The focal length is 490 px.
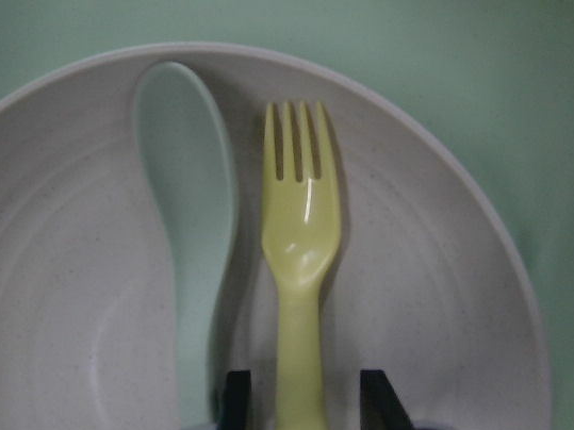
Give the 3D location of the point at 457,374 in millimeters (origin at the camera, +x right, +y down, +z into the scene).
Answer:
(52, 49, 152)

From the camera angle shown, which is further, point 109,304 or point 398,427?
point 109,304

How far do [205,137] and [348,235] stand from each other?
5.4 centimetres

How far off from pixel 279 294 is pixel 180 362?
0.129 feet

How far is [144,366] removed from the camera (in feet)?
0.530

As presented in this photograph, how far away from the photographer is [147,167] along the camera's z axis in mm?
153

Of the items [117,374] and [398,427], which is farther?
[117,374]

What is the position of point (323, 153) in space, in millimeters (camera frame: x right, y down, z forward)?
(11, -19, 152)

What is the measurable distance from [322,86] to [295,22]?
42 millimetres

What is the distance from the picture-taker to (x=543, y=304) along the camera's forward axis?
0.540ft

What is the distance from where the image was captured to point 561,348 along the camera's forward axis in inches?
6.46

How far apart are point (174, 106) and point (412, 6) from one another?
87 mm

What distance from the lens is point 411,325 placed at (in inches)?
6.16

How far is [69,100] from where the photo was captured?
148mm

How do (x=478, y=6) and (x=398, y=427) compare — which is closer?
(x=398, y=427)

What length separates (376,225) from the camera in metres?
0.156

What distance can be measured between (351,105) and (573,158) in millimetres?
81

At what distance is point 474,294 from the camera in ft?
0.479

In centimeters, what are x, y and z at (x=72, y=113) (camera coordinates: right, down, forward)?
(-6.6, -3.1, 15.1)

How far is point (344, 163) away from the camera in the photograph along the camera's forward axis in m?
0.154

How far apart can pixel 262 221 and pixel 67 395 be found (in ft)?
0.286
